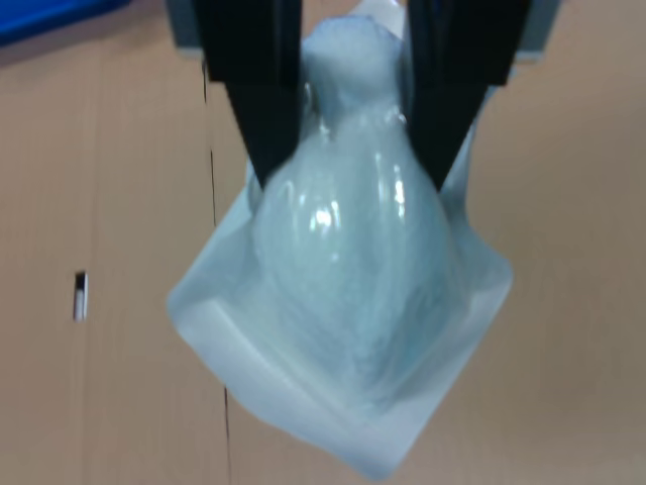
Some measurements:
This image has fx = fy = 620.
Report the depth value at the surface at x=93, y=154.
387 millimetres

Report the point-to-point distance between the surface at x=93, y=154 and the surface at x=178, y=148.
57 millimetres

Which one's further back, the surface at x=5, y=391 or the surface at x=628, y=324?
the surface at x=5, y=391

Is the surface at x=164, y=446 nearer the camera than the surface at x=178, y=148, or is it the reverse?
the surface at x=164, y=446

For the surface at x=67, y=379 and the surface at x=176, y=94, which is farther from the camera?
the surface at x=176, y=94

